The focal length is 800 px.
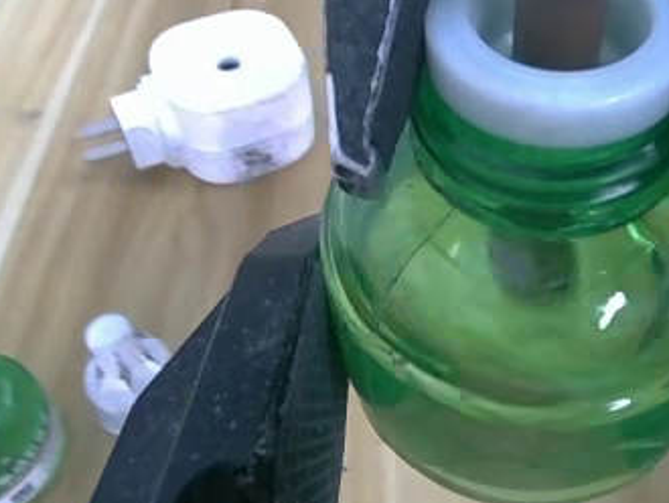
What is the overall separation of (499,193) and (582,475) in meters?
0.030

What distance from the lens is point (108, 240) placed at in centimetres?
30.9

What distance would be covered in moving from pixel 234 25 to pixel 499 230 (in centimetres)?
26.8

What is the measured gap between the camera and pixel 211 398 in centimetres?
6.7

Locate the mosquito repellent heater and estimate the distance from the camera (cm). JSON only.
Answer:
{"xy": [217, 96], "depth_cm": 28.9}

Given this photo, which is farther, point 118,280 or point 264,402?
point 118,280

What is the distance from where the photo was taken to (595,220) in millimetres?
59

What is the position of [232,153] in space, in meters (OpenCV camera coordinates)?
(-0.037, -0.037, 0.302)

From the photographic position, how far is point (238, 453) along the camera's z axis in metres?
0.062

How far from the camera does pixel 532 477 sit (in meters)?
0.075

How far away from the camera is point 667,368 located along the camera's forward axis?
6.7 centimetres

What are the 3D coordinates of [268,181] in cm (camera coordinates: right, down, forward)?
(-2.5, -2.8, 31.9)

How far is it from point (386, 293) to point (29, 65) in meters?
0.342

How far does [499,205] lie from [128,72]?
328 millimetres

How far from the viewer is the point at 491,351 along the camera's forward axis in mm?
67

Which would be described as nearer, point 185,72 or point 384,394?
point 384,394

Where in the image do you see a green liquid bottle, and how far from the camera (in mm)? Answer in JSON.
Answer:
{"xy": [538, 333], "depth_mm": 65}

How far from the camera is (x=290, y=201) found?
0.313 metres

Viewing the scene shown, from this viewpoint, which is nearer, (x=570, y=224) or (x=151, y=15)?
(x=570, y=224)
